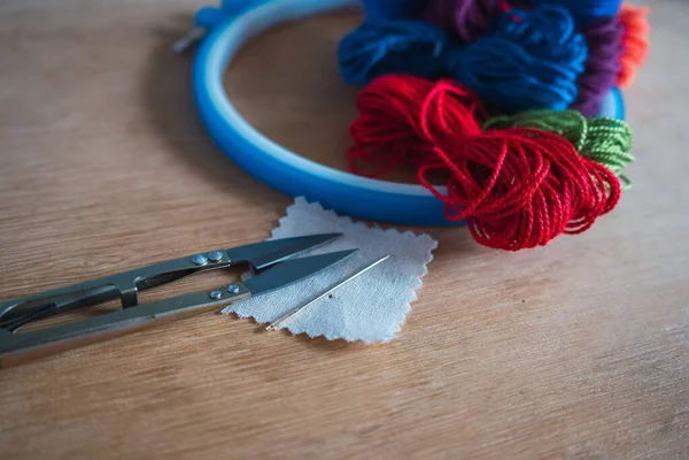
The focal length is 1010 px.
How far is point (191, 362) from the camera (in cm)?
28.7
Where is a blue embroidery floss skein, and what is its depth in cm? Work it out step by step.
Pixel: (484, 63)
Endpoints: (339, 50), (582, 63)
Span in pixels = √((582 − 339)² + (63 − 50)²) = 243 px
Physical span ≈ 8.6 cm
Distance from the camera = focal length × physical span ÷ span in pixels = 1010 × 8.6 ÷ 243 = 35.7 cm
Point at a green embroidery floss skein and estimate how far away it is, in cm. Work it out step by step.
Pixel: (580, 135)
Endpoints: (488, 120), (633, 156)
Span in pixels = √((633 − 488)² + (156 − 120)²) = 149 px
Physical span ≈ 4.9 cm
Distance from the camera = focal length × physical span ÷ span in pixels = 1010 × 4.9 ÷ 149 = 33.2 cm
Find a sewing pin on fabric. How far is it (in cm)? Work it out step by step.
Pixel: (322, 296)
Endpoints: (265, 329), (389, 255)
Span in pixels = √((389 − 265)² + (329 − 255)²) = 144 px
Physical span ≈ 4.3 cm
Distance from the camera = focal length × physical span ÷ span in pixels = 1010 × 4.3 ÷ 144 = 30.2 cm
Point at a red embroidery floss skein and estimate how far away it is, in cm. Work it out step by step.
Pixel: (481, 162)
Endpoints: (357, 105), (596, 217)
Span in pixels = √((596 − 357)² + (217 − 105)²) = 264 px
Physical span ≈ 8.2 cm
Distance from the camera = focal length × physical span ÷ span in pixels = 1010 × 8.2 ÷ 264 = 31.4 cm
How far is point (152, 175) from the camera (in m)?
0.344
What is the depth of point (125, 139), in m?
0.357
